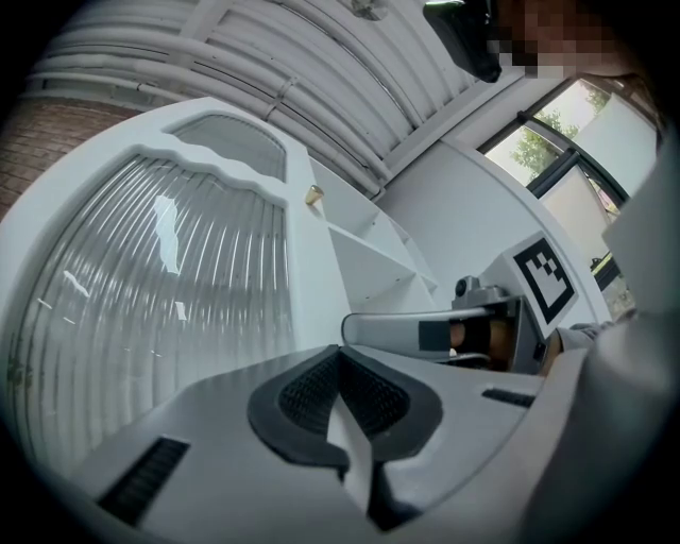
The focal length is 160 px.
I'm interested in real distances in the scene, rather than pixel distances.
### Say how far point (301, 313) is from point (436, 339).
Around 9.9 cm.

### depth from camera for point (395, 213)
Somewhere near 137.8 cm.

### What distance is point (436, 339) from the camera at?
Approximately 8.8 cm.

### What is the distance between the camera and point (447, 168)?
Approximately 105.9 cm.

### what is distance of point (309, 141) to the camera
Point (309, 141) sits about 83.3 cm away.

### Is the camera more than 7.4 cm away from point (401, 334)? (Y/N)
Y

